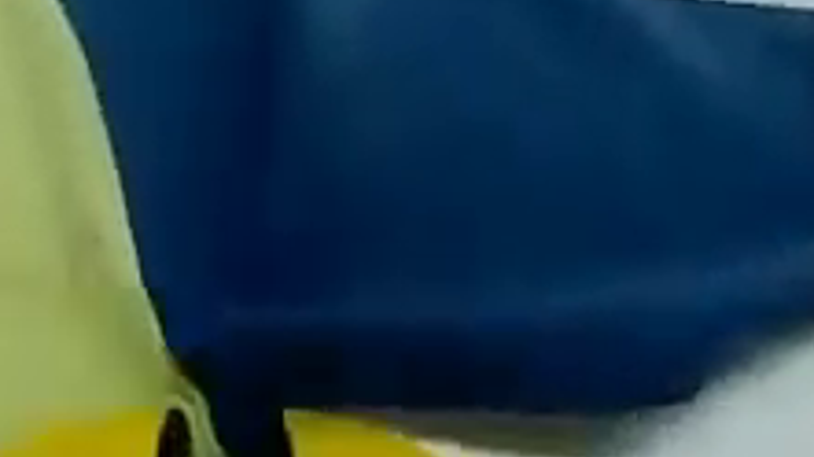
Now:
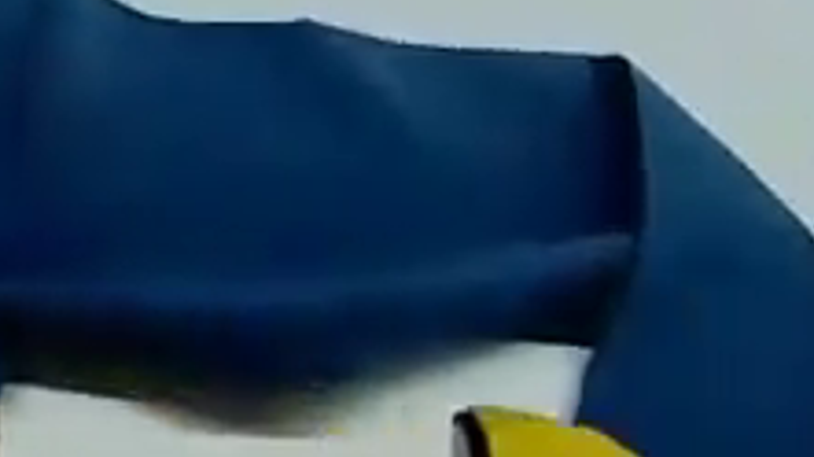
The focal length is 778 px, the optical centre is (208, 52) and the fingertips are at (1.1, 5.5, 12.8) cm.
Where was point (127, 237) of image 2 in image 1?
[407, 211]
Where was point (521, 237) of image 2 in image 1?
out of view
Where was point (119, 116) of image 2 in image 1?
[379, 66]
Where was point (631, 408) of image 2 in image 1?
out of view
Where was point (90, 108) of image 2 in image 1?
[345, 55]
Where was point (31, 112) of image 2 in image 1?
[277, 57]
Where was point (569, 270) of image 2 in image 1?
out of view
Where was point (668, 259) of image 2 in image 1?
out of view
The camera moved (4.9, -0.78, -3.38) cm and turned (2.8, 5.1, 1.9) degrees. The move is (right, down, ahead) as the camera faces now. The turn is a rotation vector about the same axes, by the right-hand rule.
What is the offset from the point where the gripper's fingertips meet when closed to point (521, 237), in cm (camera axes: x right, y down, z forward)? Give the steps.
In image 1: out of view, so can't triangulate
Depth by eye ≈ 16.7 cm
Right of the camera ≈ 7.3 cm
Down from the camera ≈ 4.3 cm
Offset = (right, down, depth) − fingertips = (7.3, 4.3, 16.7) − (1.1, 5.5, 12.8) = (6.2, -1.2, 3.9) cm
Between the fingers? no
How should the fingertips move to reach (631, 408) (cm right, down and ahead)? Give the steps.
In image 1: out of view, so can't triangulate
Depth by eye ≈ 13.5 cm
Right of the camera ≈ 9.0 cm
Down from the camera ≈ 7.5 cm
Offset = (right, down, depth) − fingertips = (9.0, 7.5, 13.5) − (1.1, 5.5, 12.8) = (7.9, 2.0, 0.7) cm
Between the fingers? no
